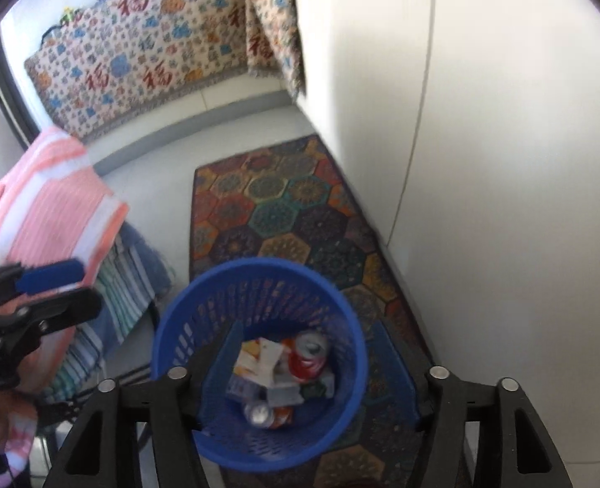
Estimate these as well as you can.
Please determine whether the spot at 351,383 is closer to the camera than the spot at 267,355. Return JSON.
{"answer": true}
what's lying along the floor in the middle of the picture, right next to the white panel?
it's a long mat with a colourful hexagon pattern.
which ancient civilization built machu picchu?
the inca built machu picchu, in the 15th century.
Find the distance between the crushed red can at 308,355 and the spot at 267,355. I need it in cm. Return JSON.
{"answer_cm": 7.1}
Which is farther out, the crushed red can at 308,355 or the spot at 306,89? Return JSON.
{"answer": "spot at 306,89"}
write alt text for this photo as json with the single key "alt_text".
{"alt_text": "a robot gripper over a blue plastic basket holding cans and other small items, on a patterned mat beside a white panel"}
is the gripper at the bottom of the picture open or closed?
it's open, with a wide gap between its two fingers.
